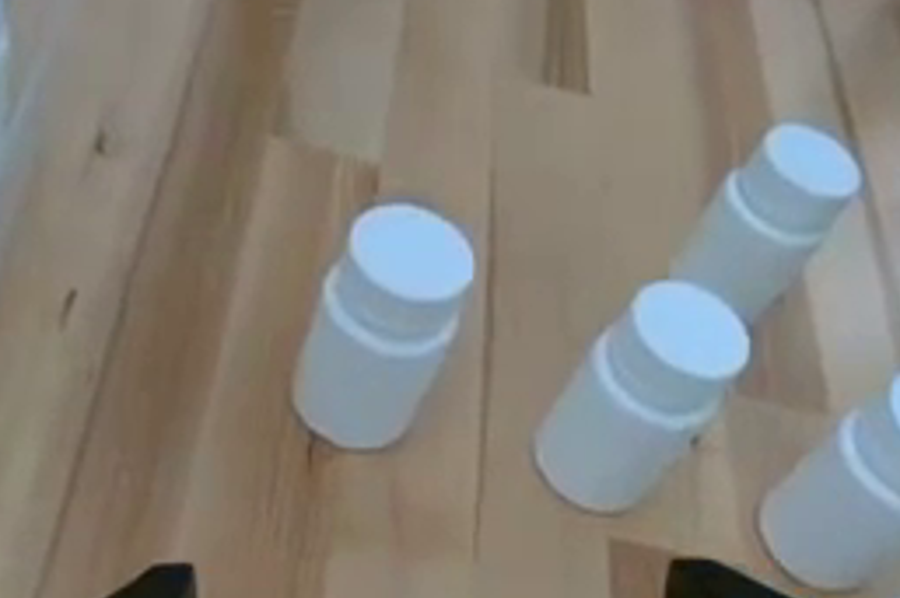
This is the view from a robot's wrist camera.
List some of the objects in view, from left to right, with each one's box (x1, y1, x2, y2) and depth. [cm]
white plastic bottle: [294, 203, 476, 451], 31.0 cm
white plastic bottle: [536, 280, 749, 514], 31.7 cm
white plastic bottle: [672, 126, 861, 325], 38.4 cm

